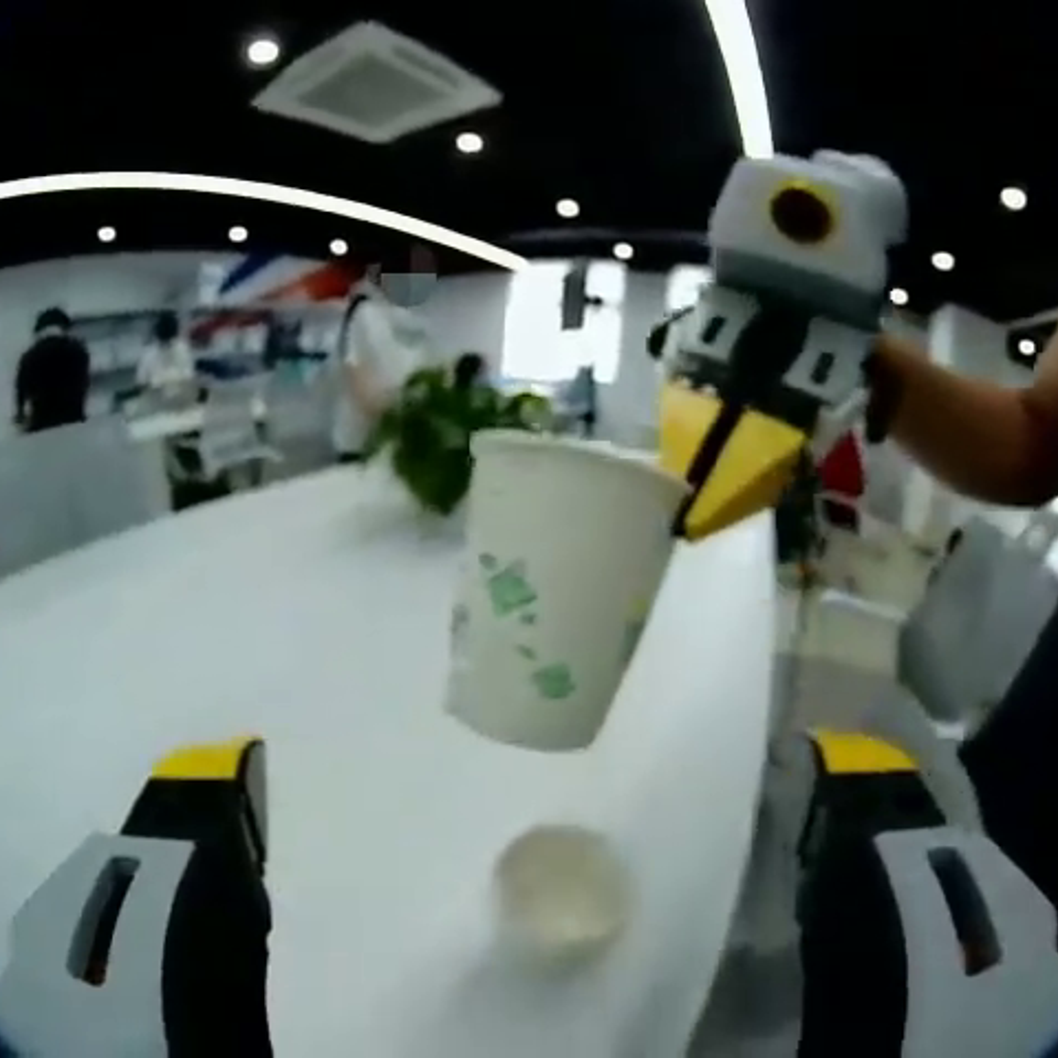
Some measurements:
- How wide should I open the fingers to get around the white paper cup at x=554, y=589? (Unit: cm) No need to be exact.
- 5 cm
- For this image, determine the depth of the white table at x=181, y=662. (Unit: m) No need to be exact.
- 0.45 m
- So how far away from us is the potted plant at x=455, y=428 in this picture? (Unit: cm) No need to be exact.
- 74 cm
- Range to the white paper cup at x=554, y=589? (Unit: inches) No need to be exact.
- 5 in
